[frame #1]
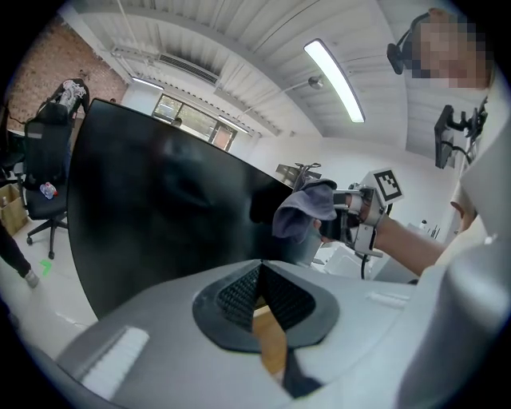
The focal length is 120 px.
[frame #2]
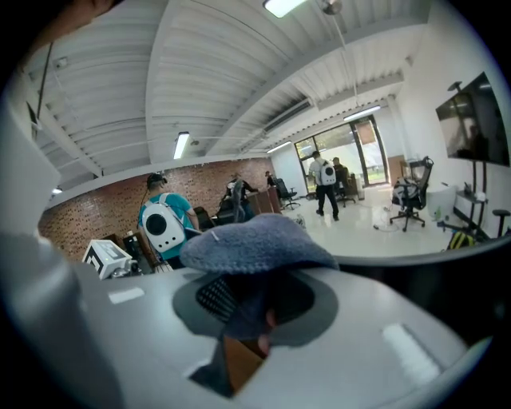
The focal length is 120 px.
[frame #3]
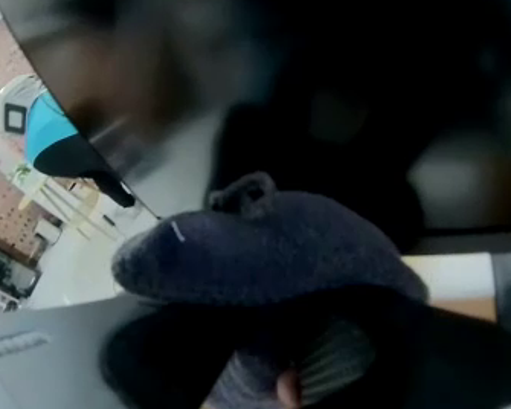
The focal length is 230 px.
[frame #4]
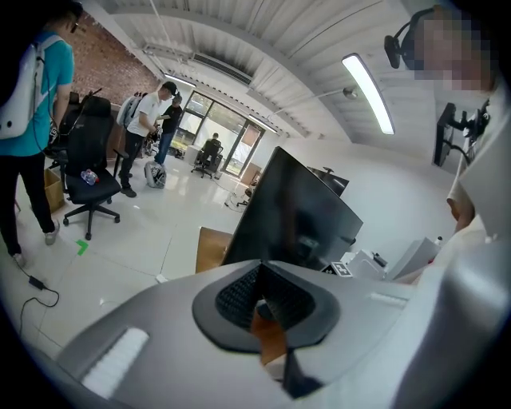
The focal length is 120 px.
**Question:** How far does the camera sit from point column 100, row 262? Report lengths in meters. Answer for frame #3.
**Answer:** 1.79

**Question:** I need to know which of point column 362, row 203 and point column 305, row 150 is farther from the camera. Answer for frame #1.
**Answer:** point column 305, row 150

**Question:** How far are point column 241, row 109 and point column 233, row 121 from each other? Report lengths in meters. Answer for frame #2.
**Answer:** 0.35

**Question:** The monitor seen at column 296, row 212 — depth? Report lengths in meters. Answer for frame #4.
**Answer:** 0.23

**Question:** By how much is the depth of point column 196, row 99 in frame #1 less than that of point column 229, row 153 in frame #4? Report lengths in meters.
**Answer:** 1.67

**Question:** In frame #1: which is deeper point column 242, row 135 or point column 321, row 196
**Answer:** point column 242, row 135

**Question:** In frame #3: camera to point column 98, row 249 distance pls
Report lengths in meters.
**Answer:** 1.90

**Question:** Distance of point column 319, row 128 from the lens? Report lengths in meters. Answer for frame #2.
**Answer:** 4.00

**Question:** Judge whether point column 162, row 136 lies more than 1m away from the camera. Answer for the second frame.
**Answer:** Yes

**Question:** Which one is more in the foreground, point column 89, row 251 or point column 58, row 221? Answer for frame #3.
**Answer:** point column 89, row 251

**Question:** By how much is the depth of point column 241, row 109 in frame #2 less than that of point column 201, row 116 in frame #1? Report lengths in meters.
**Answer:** 1.83

